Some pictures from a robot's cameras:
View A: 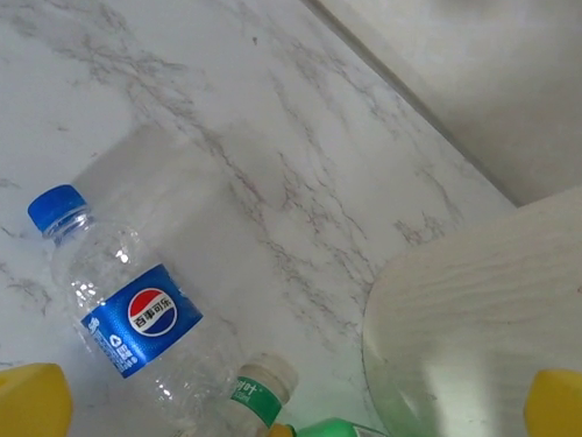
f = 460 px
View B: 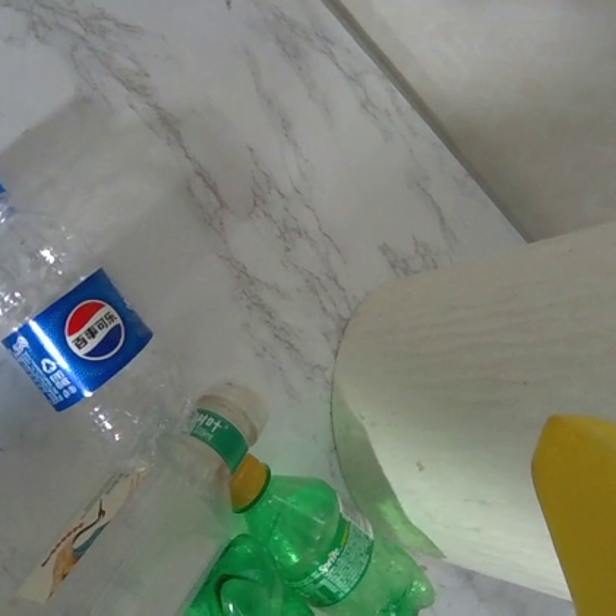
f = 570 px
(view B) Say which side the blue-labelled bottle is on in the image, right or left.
Left
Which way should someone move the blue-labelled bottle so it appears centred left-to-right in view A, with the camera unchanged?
Right
